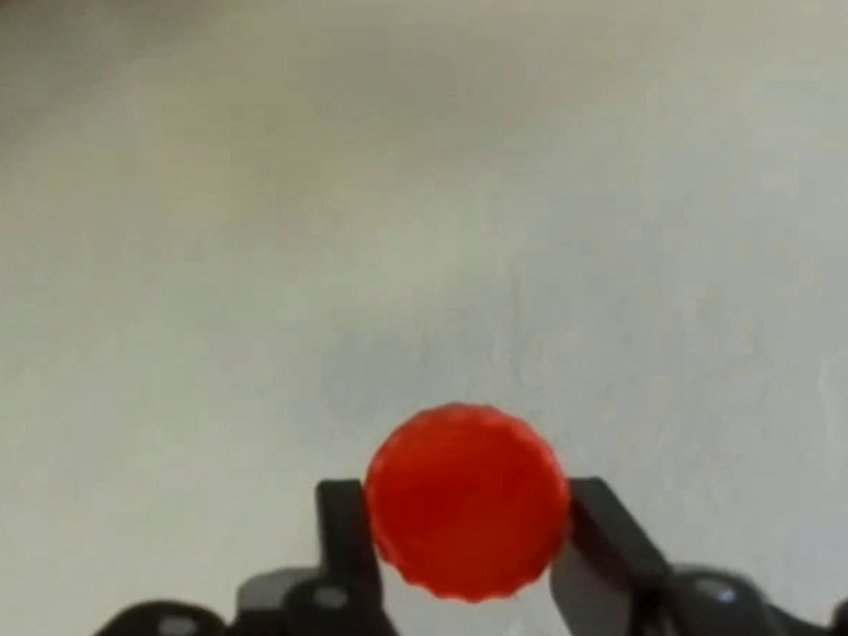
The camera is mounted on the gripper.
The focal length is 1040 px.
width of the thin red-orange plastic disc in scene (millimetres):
30
